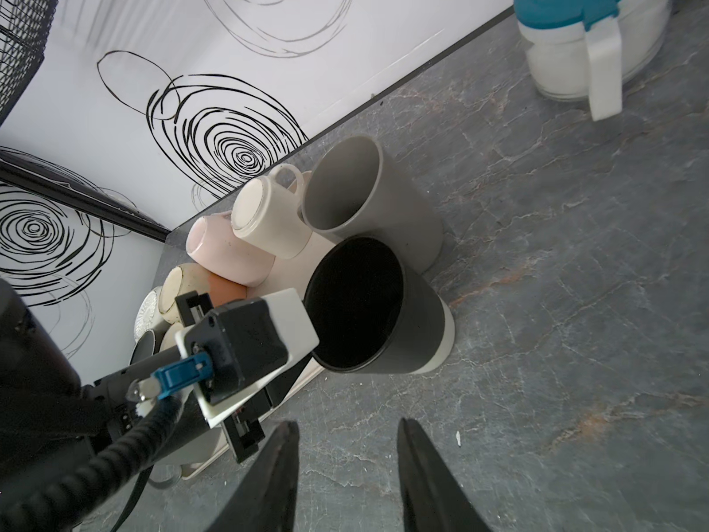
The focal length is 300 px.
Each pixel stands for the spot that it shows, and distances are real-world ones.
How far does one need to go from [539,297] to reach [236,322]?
0.690 ft

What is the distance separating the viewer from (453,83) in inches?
13.37

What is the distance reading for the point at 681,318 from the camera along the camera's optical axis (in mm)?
176

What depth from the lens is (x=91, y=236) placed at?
2.391 feet

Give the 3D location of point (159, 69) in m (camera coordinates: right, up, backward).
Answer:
(-0.302, 0.284, -0.449)

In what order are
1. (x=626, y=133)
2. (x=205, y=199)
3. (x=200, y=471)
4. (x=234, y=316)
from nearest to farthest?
1. (x=234, y=316)
2. (x=626, y=133)
3. (x=200, y=471)
4. (x=205, y=199)

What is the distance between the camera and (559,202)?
23.5 cm

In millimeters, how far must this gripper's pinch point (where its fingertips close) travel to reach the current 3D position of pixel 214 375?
67

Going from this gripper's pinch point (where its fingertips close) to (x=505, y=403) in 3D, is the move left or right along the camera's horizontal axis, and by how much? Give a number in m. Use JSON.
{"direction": "right", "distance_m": 0.111}

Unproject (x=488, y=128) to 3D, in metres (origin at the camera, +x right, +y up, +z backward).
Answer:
(0.130, 0.126, -0.294)

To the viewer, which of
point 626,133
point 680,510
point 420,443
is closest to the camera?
point 420,443

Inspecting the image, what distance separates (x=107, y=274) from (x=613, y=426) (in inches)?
38.04

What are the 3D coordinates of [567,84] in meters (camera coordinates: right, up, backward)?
(0.168, 0.134, -0.238)

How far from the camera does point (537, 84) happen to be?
0.261m

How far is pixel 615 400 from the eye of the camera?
0.598 ft

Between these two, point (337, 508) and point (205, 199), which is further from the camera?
point (205, 199)

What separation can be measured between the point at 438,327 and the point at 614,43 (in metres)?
0.194

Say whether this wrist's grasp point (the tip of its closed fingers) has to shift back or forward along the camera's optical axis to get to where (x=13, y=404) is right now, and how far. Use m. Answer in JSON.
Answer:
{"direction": "forward", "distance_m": 0.018}

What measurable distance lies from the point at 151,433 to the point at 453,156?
31.3 centimetres

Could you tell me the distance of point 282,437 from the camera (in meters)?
0.081

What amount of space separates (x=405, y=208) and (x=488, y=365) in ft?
0.421

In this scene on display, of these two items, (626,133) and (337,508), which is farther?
(337,508)

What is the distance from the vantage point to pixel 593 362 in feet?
0.634

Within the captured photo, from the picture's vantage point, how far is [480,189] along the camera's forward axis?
0.914 feet

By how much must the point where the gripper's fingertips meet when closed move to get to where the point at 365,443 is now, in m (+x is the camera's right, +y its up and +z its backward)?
(0.013, -0.101, -0.175)

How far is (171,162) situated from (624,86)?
720 millimetres

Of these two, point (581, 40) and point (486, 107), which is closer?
point (581, 40)
